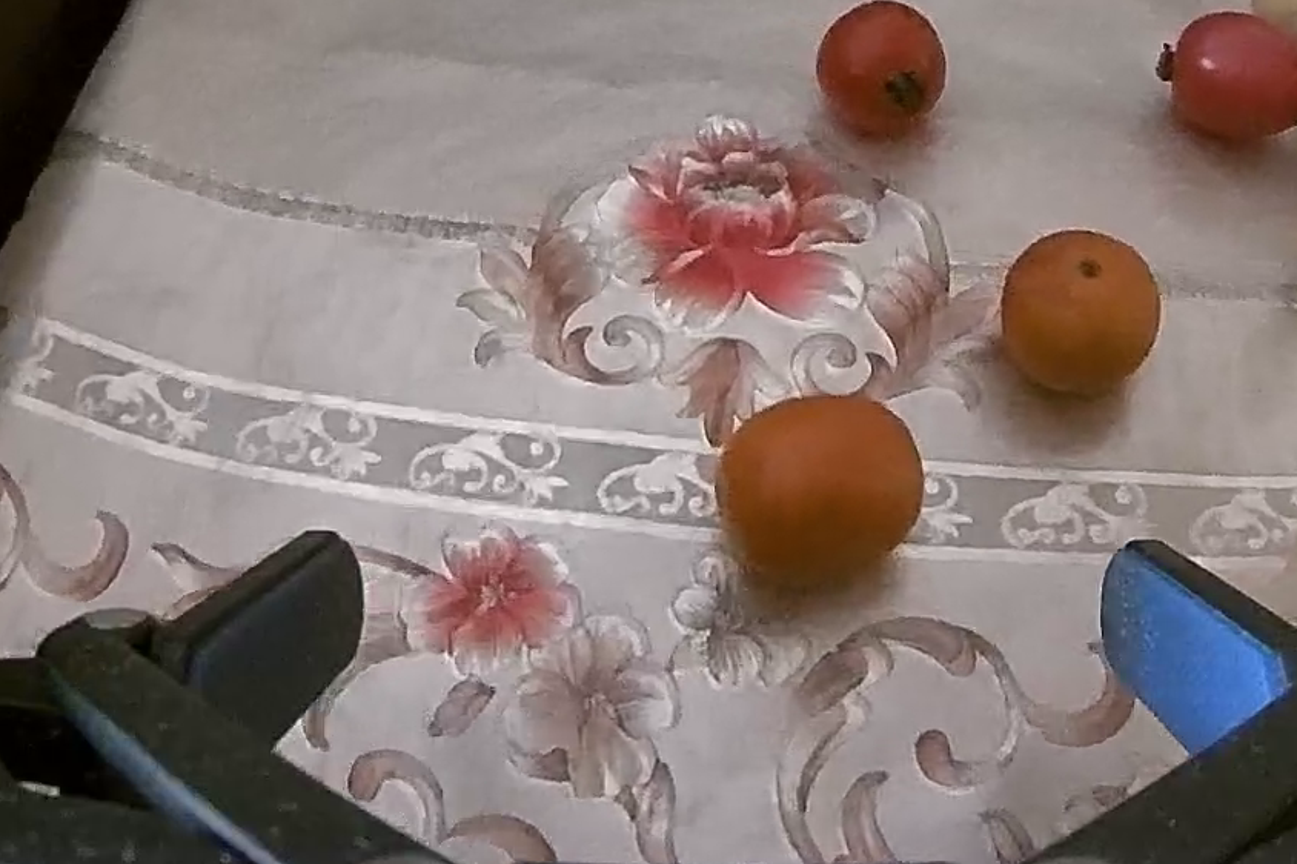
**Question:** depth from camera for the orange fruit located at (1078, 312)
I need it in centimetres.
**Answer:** Around 20.0 centimetres.

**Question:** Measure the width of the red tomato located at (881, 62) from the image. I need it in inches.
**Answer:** Around 1.2 inches.

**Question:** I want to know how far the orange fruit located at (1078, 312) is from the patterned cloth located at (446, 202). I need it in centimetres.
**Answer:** Around 13.3 centimetres.

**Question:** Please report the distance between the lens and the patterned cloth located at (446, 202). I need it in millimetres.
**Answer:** Around 242 millimetres.

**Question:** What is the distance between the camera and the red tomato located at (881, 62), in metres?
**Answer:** Around 0.239 metres.

